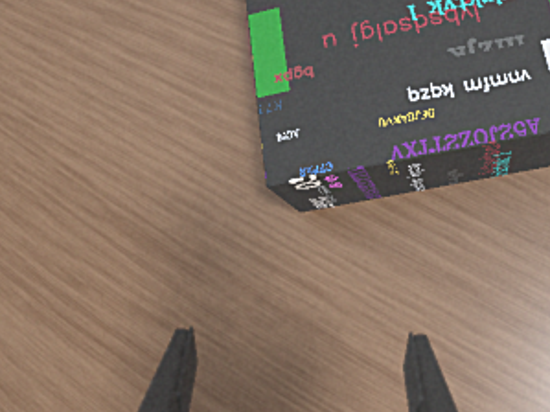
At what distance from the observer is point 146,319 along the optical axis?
37.6cm

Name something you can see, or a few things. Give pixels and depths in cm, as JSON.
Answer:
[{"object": "box", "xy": [488, 17], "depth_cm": 28.6}]

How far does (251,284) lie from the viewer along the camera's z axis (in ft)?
1.186

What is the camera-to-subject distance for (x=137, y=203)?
394 mm

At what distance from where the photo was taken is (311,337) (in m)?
0.345
